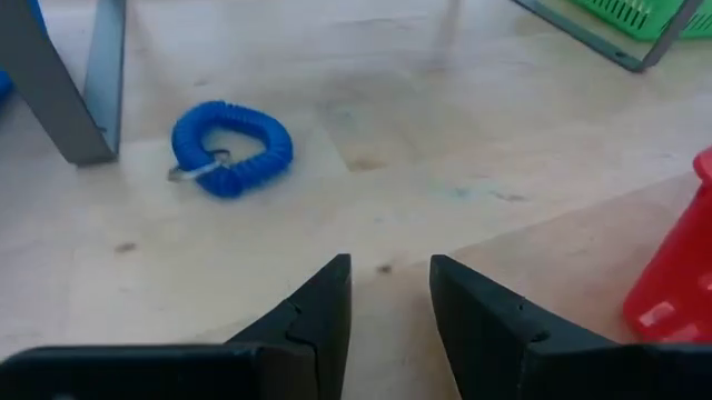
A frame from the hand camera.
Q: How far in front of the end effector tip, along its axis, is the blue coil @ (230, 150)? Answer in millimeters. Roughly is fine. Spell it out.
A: Forty-seven millimetres
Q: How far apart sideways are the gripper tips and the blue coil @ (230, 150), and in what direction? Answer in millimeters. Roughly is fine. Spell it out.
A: Left by sixty-two millimetres
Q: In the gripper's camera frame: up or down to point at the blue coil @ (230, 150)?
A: Up
